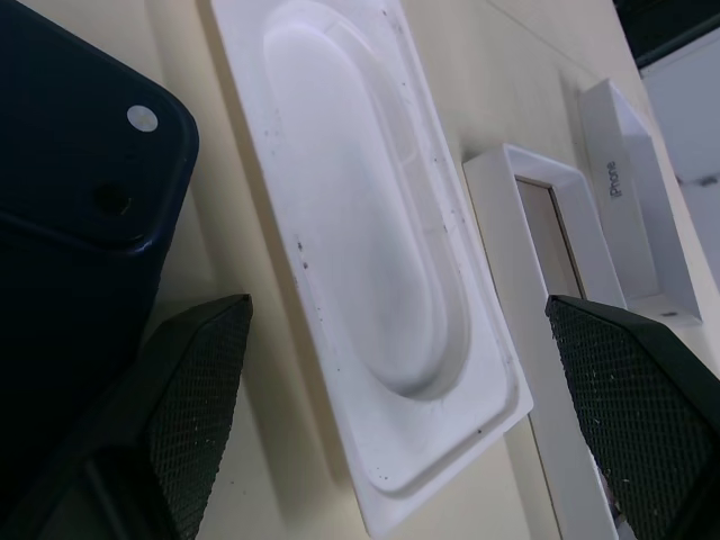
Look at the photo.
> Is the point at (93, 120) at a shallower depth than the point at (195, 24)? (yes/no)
yes
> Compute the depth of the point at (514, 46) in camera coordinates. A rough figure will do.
12 inches
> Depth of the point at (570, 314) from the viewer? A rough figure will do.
4 inches
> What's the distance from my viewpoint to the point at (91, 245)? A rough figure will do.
3 inches
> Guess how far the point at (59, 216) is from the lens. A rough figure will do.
3 inches
